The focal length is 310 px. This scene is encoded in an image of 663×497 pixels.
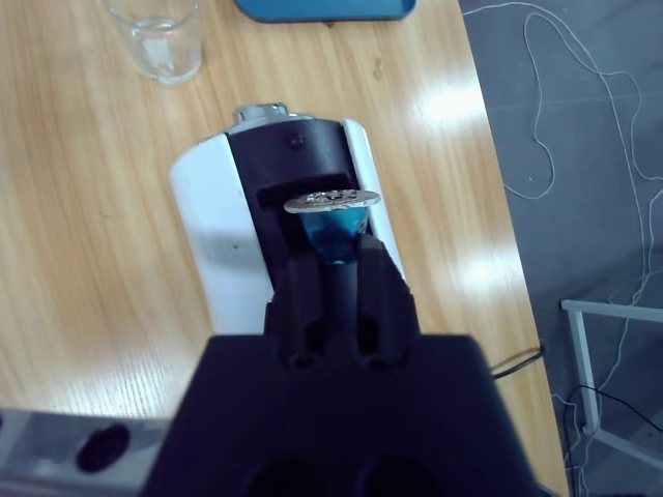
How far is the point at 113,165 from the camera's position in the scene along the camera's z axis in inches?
11.21

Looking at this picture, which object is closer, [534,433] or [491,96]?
[534,433]

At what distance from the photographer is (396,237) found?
389 mm

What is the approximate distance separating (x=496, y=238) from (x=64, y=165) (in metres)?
0.510

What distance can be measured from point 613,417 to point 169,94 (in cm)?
250.0

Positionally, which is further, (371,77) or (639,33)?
(639,33)

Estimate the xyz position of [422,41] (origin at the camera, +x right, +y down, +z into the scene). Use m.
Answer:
(0.111, -0.298, 0.412)

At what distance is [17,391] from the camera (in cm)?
25.4

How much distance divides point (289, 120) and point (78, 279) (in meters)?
0.271

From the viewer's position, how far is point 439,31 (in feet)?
1.387

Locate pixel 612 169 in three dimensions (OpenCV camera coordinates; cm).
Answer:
(159.5, -54.8, 176.8)

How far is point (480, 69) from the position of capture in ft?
4.689

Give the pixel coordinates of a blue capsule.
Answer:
(334,231)

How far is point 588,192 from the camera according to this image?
66.22 inches

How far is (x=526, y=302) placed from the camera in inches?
18.29

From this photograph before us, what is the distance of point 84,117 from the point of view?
0.277 metres

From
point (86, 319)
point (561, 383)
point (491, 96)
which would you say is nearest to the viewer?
point (86, 319)

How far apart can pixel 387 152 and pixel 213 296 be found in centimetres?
32.1
